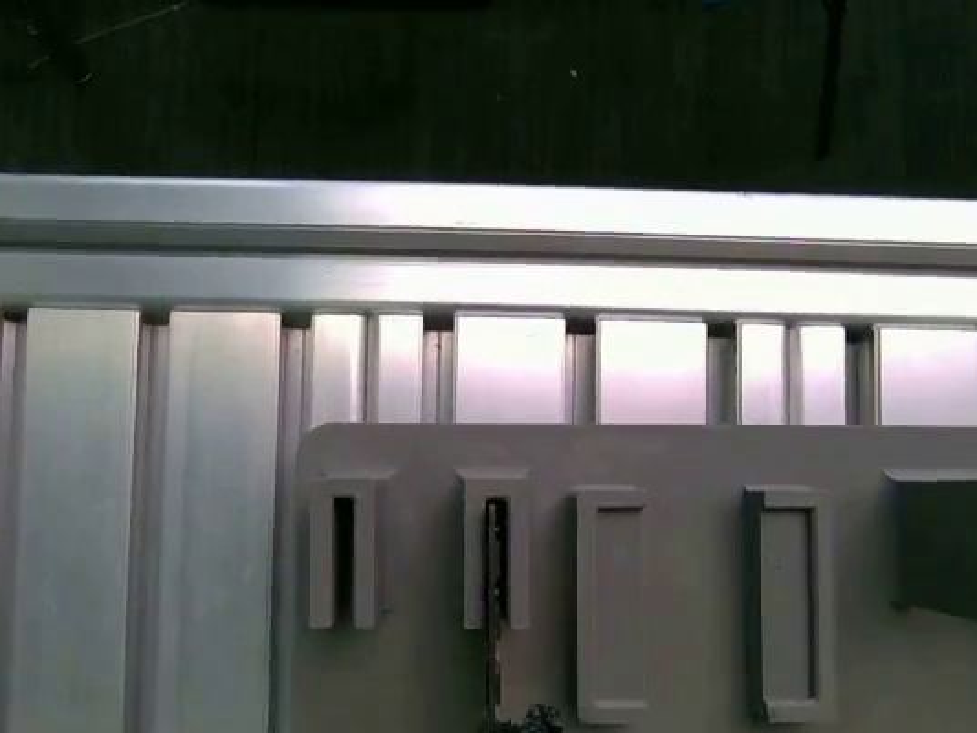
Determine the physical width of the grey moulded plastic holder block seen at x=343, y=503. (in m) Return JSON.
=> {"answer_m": 0.016}
